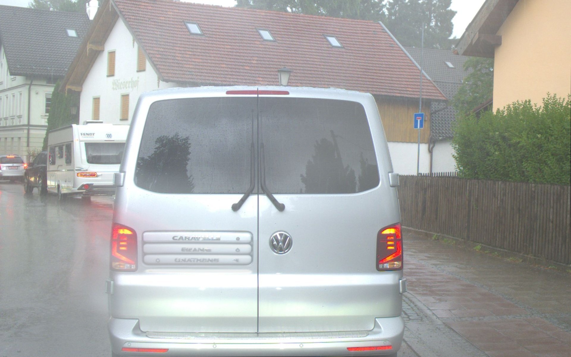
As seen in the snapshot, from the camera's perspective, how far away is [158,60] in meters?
45.6

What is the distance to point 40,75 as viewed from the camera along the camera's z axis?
68437 millimetres

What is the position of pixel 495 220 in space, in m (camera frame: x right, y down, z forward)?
(3.25, 0.69, 15.61)

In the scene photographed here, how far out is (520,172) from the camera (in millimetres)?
14951

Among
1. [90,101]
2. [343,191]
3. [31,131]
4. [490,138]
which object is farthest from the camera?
[31,131]

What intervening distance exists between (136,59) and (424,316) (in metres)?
45.9

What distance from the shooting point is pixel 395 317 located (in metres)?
5.91

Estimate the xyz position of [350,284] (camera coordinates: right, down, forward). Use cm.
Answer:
(39, 64, 597)

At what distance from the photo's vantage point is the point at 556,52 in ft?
67.6

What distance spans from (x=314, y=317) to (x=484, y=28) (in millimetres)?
16774

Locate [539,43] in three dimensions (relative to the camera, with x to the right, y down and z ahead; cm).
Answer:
(529, -270, 2104)

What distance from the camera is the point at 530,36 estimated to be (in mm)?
21358

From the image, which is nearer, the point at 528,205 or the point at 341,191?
the point at 341,191

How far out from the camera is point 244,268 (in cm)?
589

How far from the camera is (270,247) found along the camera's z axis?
593cm

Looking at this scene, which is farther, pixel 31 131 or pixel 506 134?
pixel 31 131

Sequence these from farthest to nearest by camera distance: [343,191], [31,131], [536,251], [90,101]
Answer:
1. [31,131]
2. [90,101]
3. [536,251]
4. [343,191]

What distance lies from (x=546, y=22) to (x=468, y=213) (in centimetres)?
601

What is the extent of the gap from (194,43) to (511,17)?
92.2 ft

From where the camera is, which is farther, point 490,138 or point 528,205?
point 490,138

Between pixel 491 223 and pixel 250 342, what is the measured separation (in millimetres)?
10505

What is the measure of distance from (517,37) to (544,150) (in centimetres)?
822

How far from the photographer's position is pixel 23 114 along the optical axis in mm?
72189
